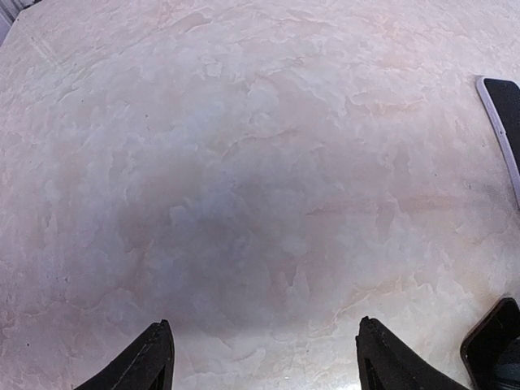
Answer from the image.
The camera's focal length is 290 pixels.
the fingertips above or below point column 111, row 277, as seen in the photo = below
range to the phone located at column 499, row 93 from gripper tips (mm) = 318
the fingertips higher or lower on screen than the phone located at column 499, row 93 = lower
